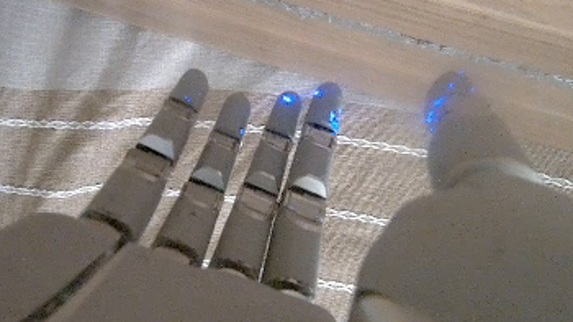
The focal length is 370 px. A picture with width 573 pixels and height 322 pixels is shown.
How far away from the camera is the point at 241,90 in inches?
22.28

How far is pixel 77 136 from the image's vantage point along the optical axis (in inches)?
22.96

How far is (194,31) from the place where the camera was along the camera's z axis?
49.1cm

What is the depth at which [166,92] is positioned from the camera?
0.58m

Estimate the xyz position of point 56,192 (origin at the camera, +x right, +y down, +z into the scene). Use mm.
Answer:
(-388, 49, 590)

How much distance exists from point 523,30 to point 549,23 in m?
0.02

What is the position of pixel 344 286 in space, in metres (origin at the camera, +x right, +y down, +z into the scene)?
(0.088, 0.181, 0.564)

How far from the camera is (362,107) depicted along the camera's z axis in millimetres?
562

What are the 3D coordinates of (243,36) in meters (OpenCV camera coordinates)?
(-0.054, -0.136, 0.443)

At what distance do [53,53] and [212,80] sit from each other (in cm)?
27.6

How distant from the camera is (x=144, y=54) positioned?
0.57 meters

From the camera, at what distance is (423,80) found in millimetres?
412

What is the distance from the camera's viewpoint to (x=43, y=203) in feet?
1.94

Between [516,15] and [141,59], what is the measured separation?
508 mm

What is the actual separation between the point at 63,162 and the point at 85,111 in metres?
0.09

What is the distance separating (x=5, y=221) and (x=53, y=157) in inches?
5.69

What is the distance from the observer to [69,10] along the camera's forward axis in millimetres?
583

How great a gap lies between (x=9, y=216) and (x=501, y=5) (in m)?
0.73
